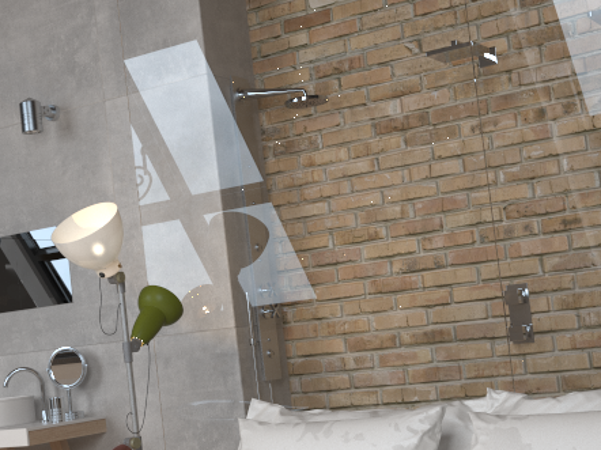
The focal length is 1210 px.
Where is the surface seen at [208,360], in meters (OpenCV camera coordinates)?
(-0.35, 0.52, 4.57)

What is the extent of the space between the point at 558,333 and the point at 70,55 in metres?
2.87

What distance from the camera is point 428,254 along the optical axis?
417 cm

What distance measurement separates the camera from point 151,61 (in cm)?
474

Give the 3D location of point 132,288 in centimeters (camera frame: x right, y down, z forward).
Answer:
(-77, 29, 552)

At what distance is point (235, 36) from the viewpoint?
4.56m

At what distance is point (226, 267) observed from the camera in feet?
14.9

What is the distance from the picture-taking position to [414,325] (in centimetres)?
418

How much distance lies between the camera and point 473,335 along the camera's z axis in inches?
161

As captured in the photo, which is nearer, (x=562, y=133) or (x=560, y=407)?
(x=560, y=407)

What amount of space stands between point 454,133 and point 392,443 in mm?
1117

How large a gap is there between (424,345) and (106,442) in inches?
79.7

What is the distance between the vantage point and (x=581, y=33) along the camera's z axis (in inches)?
156

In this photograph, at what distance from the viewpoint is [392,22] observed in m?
4.26

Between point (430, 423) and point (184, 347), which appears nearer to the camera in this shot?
point (430, 423)

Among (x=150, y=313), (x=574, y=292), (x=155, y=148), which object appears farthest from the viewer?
(x=155, y=148)

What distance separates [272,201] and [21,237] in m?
1.89

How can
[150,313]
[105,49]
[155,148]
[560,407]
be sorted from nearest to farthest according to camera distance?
[560,407] → [150,313] → [155,148] → [105,49]

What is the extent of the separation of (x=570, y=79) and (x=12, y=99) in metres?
2.99

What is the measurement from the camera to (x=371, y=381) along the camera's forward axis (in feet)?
13.9

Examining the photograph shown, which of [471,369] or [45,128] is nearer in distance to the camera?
[471,369]

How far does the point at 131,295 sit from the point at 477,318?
6.52ft

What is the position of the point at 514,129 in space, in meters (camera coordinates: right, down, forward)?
(0.69, -0.31, 4.04)
